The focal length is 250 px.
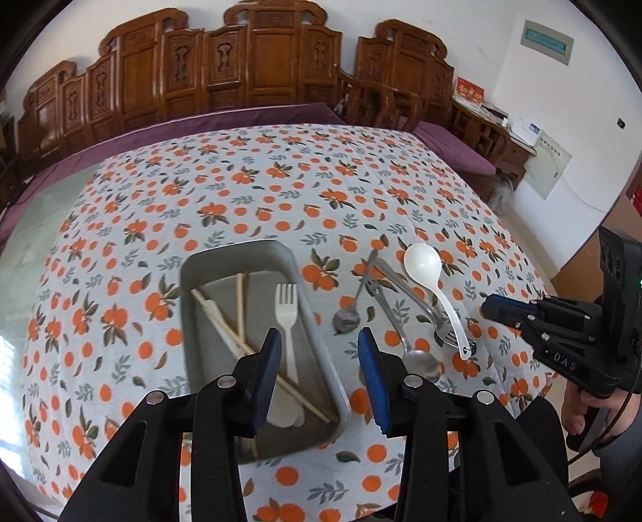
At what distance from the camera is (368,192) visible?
0.44m

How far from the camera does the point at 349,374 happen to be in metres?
0.24

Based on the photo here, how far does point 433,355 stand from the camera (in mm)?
265

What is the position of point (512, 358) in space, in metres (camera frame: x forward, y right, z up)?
(0.268, 0.284, -0.127)

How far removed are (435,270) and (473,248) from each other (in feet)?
0.50

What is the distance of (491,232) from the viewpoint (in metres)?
0.44

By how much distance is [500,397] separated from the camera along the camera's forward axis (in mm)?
232

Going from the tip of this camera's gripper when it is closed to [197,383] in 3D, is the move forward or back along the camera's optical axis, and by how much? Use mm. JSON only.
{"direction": "forward", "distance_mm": 53}

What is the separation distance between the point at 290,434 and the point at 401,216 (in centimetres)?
37.3

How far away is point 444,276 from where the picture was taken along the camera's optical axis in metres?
0.34

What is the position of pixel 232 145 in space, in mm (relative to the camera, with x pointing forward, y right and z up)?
(498, -207, 301)

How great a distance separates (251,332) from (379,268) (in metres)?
0.19

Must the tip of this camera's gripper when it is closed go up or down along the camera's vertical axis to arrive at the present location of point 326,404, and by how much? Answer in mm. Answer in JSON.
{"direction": "down", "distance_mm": 95}

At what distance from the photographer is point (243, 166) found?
44.3cm

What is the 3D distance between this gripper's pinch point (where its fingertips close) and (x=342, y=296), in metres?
0.17

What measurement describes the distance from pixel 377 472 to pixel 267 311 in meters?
0.21

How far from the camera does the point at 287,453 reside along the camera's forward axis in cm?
18.2

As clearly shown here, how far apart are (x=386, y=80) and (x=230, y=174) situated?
124.0cm

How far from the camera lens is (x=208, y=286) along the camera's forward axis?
27.5cm

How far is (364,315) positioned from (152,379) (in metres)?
0.25

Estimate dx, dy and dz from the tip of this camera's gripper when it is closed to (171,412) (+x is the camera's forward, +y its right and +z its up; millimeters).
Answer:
(-67, -51, -13)

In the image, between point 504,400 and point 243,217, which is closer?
point 504,400

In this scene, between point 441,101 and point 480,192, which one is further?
point 441,101

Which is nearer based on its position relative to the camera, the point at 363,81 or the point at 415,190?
the point at 415,190

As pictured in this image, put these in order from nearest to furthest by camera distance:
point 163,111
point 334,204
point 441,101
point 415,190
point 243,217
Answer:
point 243,217 < point 334,204 < point 415,190 < point 163,111 < point 441,101

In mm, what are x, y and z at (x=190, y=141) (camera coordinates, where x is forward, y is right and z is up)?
(502, -332, 335)

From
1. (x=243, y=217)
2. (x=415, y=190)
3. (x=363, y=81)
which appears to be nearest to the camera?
(x=243, y=217)
